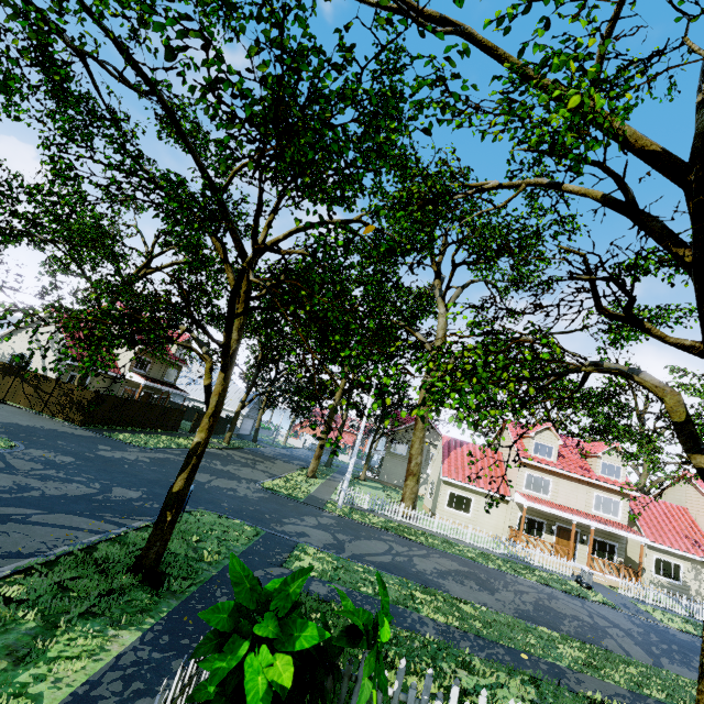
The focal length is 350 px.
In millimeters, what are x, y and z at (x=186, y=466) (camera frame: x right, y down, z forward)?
(-3718, 2582, 7906)

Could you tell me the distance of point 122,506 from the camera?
10938 mm

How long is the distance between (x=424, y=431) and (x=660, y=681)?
53.3 ft

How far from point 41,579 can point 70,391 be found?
66.9ft

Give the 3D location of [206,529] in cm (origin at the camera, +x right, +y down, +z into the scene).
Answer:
(-460, 561, 1111)

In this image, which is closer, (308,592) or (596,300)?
(596,300)

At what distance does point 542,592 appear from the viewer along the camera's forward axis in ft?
54.1

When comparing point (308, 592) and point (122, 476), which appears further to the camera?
point (122, 476)

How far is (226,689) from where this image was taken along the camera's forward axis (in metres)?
3.41

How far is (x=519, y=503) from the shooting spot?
2598cm

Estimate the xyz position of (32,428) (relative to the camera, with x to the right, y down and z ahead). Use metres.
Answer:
(-15.70, 3.76, 17.30)

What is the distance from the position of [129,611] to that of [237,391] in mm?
46645

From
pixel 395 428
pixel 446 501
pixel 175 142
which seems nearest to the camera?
pixel 175 142

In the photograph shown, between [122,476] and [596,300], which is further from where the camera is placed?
[122,476]

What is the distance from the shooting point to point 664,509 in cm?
2827

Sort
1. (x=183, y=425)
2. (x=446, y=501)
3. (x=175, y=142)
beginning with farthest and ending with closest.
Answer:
(x=183, y=425)
(x=446, y=501)
(x=175, y=142)

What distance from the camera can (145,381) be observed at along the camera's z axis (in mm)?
30969

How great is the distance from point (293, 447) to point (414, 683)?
202 ft

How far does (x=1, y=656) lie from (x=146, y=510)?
709cm

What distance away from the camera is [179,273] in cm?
3111

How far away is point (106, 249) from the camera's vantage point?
1658cm

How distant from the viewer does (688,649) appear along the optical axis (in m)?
14.5

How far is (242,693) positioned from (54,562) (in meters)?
5.70
